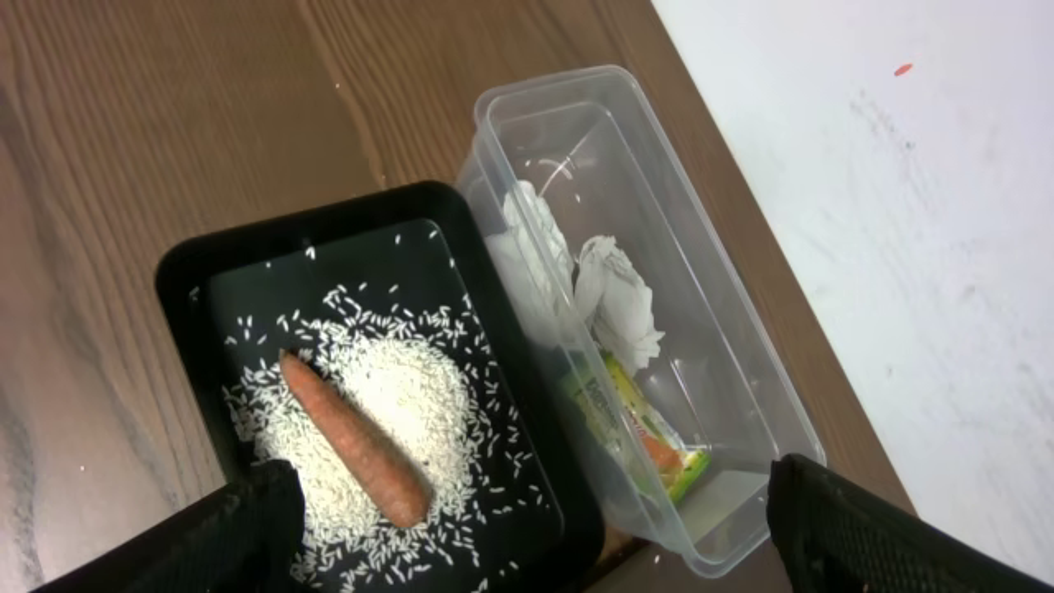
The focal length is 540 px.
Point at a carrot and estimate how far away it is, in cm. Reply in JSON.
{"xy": [356, 440], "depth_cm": 31.4}
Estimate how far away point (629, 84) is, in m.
0.379
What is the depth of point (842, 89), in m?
0.443
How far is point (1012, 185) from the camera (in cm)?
37.5
